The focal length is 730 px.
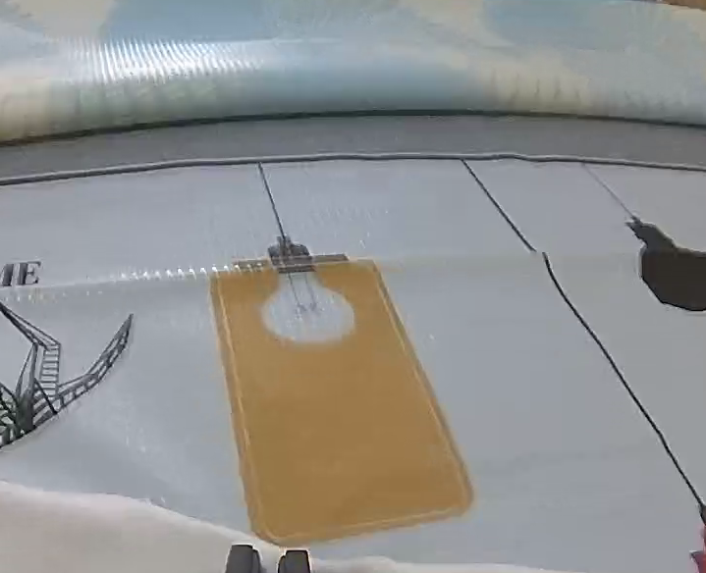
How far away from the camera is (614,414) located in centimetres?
21.5

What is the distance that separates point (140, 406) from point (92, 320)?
4.4cm

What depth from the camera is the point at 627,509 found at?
18.5 cm

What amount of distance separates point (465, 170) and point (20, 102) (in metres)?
0.219

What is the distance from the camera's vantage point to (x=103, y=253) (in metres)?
0.258

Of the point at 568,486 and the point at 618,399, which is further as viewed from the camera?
the point at 618,399

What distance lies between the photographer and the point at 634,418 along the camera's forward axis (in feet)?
0.705

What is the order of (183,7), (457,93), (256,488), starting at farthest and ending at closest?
(183,7)
(457,93)
(256,488)

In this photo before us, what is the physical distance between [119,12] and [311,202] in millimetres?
289

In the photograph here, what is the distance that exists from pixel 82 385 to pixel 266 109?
0.205 metres

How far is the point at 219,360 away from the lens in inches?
8.53

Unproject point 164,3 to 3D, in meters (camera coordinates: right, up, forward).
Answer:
(-0.130, 0.210, 0.496)

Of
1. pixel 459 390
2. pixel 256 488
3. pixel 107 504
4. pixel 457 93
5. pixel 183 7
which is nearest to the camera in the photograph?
pixel 107 504

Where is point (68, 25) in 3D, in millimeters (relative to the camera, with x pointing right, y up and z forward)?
(-191, 189, 464)

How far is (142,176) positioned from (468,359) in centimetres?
16.5

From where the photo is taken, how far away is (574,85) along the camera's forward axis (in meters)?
0.432

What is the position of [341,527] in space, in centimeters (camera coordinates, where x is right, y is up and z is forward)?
(-0.2, -5.8, 17.2)

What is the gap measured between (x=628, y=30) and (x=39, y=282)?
0.547 m

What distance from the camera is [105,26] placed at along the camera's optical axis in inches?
18.38

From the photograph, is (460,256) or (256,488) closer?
(256,488)

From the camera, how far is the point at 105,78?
1.166 ft

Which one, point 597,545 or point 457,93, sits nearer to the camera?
point 597,545

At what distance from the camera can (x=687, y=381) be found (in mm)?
232
